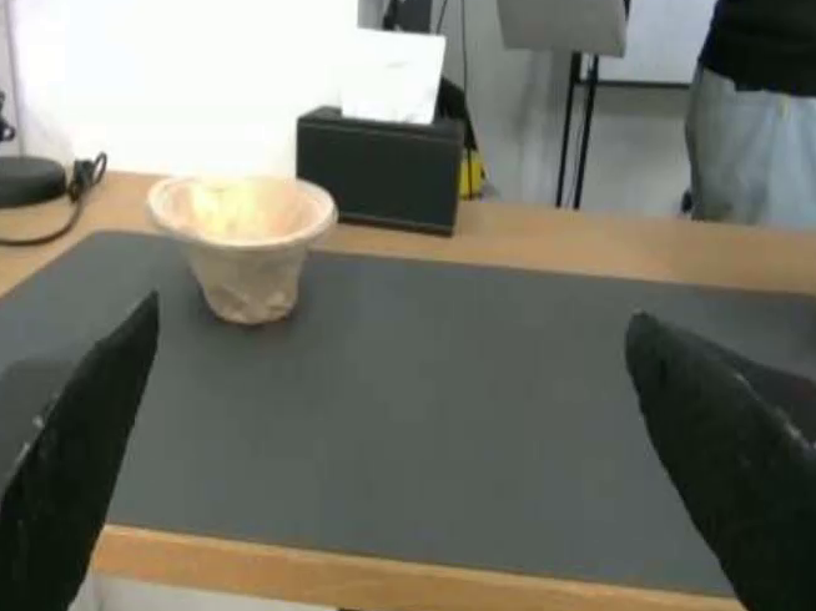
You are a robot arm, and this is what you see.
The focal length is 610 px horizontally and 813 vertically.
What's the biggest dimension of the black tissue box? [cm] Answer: 19.4
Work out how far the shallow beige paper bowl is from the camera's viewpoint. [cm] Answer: 44.4
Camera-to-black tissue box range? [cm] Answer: 72.5
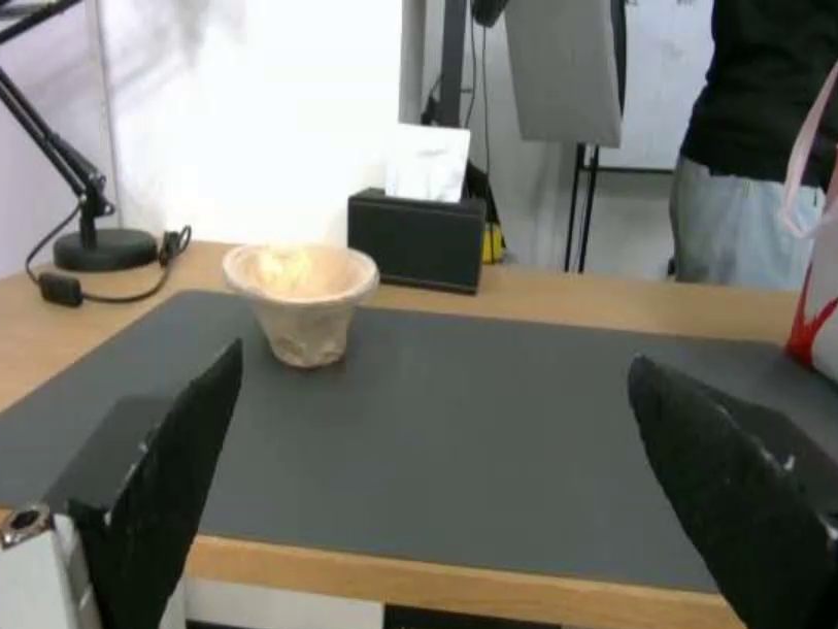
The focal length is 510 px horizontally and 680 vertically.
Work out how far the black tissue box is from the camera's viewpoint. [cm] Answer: 72.6
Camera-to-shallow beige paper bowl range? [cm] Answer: 43.0
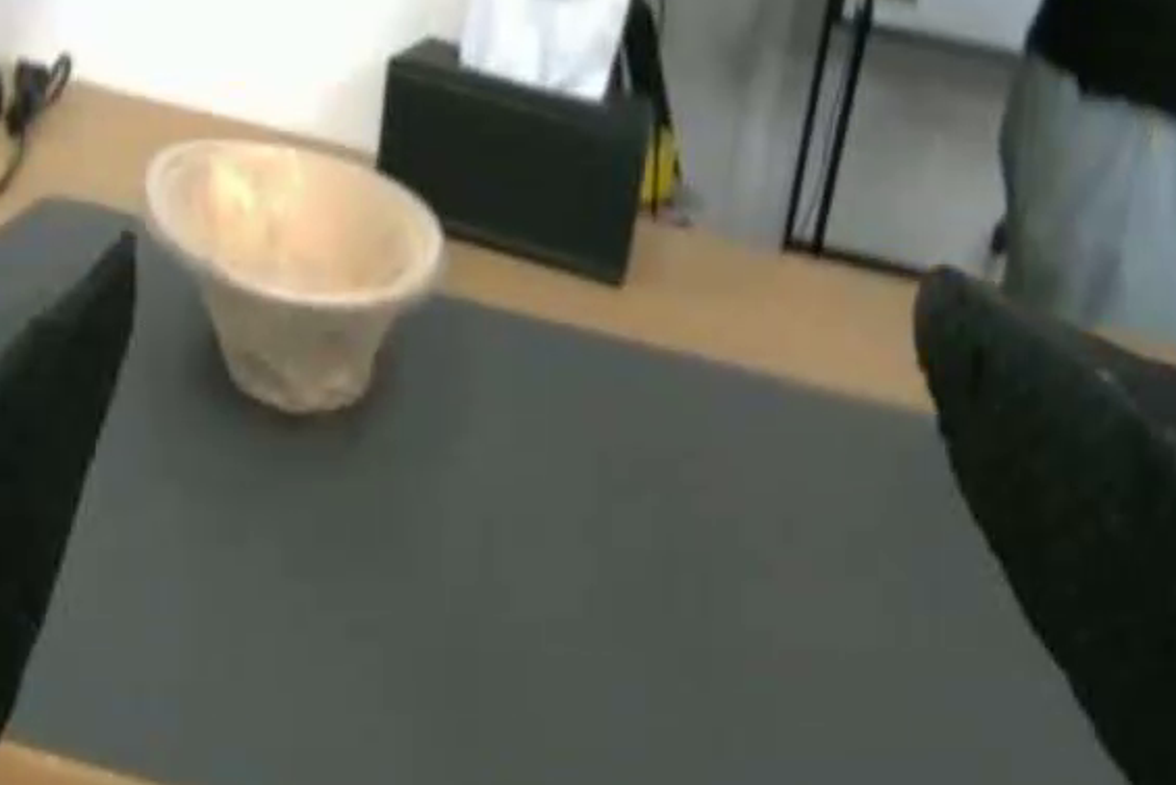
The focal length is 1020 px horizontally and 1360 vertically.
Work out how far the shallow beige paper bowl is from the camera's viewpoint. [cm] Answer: 59.0
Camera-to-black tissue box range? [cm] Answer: 74.9
